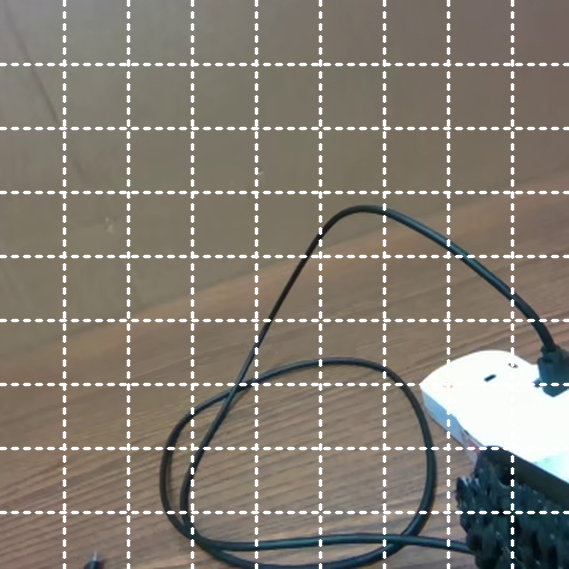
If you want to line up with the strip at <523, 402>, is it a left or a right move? Right
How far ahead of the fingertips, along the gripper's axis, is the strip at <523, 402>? 13.3 cm
